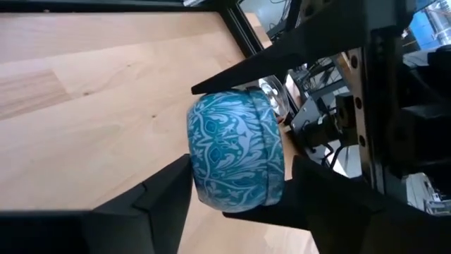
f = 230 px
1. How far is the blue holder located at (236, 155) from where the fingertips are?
Around 0.017m.
